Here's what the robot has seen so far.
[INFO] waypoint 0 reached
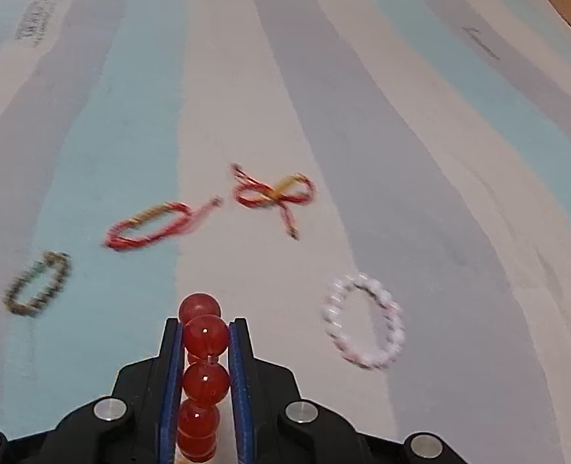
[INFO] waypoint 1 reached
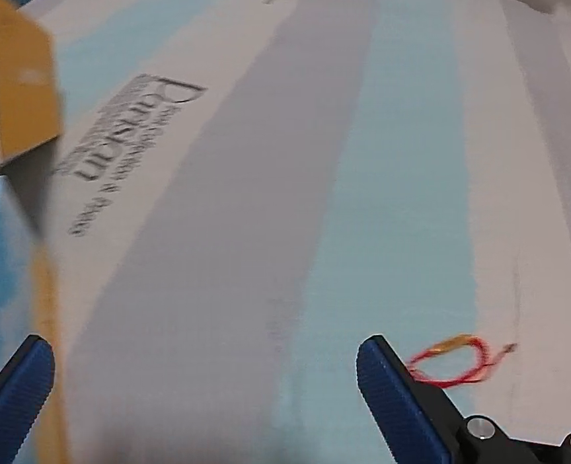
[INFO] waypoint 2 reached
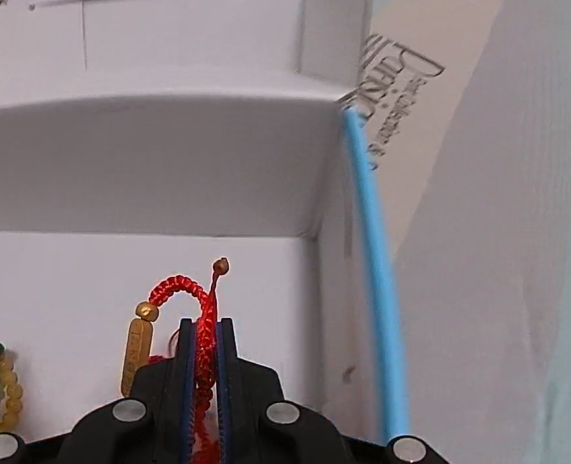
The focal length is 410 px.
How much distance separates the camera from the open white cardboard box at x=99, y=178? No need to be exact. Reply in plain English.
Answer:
The z-distance from the camera to the open white cardboard box at x=99, y=178 is 22 cm.
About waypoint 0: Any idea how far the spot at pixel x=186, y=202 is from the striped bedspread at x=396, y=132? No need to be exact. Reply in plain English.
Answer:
The direct distance between the spot at pixel x=186, y=202 and the striped bedspread at x=396, y=132 works out to 28 cm.
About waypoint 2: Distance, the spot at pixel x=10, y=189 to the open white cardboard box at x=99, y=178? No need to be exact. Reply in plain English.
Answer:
The distance of the spot at pixel x=10, y=189 from the open white cardboard box at x=99, y=178 is about 7 cm.
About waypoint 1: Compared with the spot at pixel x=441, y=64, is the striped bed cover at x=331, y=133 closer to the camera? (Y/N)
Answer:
Y
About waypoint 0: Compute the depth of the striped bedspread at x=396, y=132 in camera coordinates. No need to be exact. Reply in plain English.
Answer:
The depth of the striped bedspread at x=396, y=132 is 50 cm.
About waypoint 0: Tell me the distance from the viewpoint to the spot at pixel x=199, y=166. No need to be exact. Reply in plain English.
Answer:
The spot at pixel x=199, y=166 lies at roughly 43 cm from the camera.
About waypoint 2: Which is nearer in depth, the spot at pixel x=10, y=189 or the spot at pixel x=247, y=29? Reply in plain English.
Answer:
For the spot at pixel x=10, y=189 versus the spot at pixel x=247, y=29, closer to the camera is the spot at pixel x=10, y=189.
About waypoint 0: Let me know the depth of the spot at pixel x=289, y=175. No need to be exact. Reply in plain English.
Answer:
Along the camera's viewing axis, the spot at pixel x=289, y=175 is 43 cm out.
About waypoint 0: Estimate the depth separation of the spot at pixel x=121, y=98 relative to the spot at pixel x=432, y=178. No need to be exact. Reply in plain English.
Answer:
Relative to the spot at pixel x=432, y=178, the spot at pixel x=121, y=98 is further back by 10 cm.
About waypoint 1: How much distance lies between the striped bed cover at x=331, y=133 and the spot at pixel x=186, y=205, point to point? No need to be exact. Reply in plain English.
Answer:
A straight line from the striped bed cover at x=331, y=133 to the spot at pixel x=186, y=205 would be 19 cm long.
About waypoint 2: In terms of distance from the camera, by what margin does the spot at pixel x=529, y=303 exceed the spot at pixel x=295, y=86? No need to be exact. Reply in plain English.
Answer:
The extra depth of the spot at pixel x=529, y=303 over the spot at pixel x=295, y=86 is 8 cm.
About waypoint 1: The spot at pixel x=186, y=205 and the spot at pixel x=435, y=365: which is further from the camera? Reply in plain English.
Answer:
Between the spot at pixel x=186, y=205 and the spot at pixel x=435, y=365, the object deeper in the scene is the spot at pixel x=186, y=205.
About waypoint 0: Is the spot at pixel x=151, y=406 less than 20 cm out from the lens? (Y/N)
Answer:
Y
